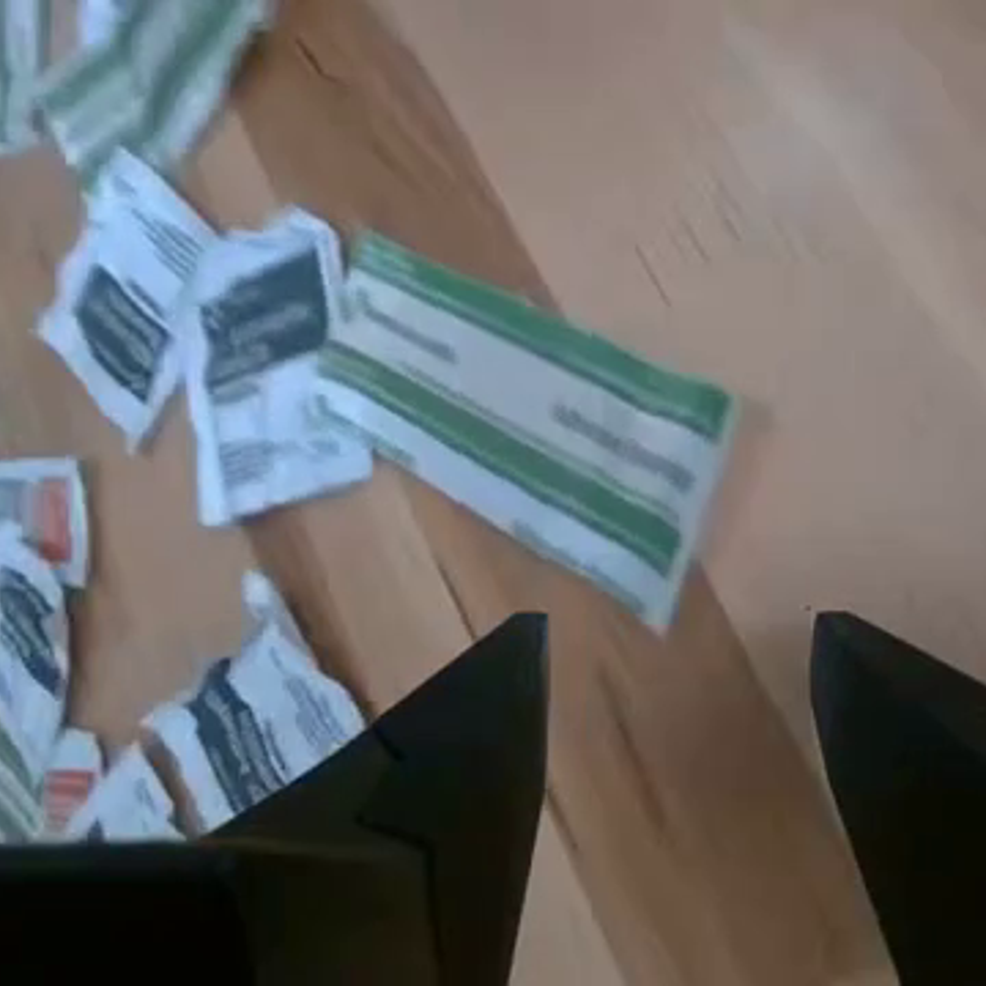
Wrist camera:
When the green-striped strip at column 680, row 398 is dragged toward the photo's centre, which side of it leads, left or right?
Left.
Say someone nudges the green-striped strip straight away from the middle of the picture. Would it slide left or right?
Right.
